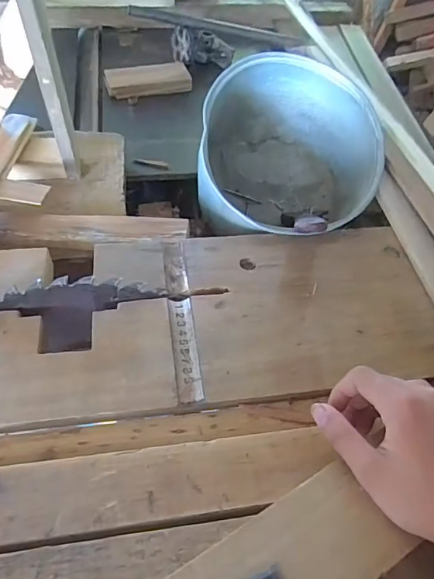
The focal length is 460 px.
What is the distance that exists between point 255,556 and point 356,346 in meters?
0.210

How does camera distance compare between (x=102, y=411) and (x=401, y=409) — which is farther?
(x=102, y=411)

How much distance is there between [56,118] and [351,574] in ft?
1.649

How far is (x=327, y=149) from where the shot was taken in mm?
677

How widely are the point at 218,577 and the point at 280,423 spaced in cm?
13.9

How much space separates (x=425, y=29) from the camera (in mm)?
2259

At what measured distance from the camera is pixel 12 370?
1.287 feet

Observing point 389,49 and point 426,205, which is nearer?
point 426,205

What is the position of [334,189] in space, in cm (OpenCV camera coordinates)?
(17.5, -14.8, 68.6)

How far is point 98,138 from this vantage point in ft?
2.114

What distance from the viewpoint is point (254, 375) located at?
407 millimetres

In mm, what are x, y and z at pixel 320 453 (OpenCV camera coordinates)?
(81, 128, 360)

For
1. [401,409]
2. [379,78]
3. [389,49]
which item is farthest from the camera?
[389,49]

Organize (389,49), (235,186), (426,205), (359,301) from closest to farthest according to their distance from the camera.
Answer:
1. (359,301)
2. (426,205)
3. (235,186)
4. (389,49)

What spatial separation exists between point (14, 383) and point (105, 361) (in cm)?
7.6

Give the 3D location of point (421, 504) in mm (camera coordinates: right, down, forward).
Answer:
(125, 131, 281)

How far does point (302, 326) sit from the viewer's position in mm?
442

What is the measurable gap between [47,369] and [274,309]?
0.215 meters

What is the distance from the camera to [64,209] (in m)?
0.555

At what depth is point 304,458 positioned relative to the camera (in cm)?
36.0

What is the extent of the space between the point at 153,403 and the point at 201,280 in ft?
0.454

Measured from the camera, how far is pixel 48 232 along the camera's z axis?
0.519 m

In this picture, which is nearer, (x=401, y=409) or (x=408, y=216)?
(x=401, y=409)
